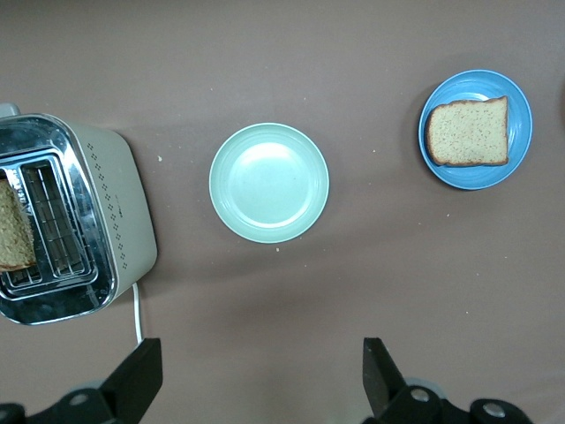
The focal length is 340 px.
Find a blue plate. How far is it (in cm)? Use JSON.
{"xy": [523, 102], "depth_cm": 56.9}
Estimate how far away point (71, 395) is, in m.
0.104
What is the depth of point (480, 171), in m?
0.593
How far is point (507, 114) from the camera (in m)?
0.569
